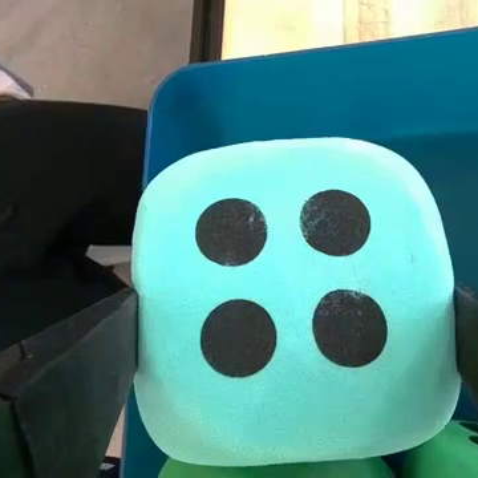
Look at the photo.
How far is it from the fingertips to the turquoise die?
0.010 m
